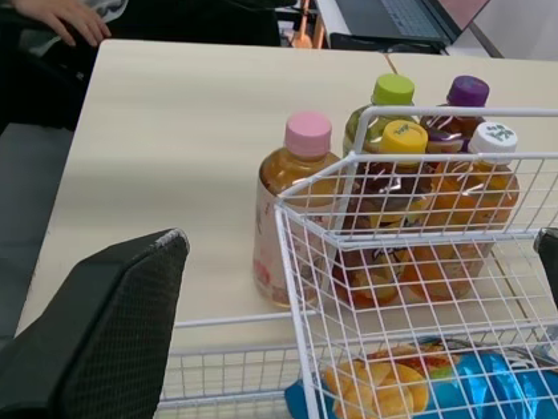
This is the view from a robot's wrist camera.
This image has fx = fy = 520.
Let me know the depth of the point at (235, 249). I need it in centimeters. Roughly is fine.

45 cm

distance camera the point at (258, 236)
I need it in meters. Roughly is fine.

0.38 m

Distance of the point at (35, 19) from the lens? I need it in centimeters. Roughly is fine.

92 cm

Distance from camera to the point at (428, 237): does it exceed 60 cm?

no

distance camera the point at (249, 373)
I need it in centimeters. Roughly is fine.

37 cm

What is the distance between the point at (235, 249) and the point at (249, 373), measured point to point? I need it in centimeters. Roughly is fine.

11 cm

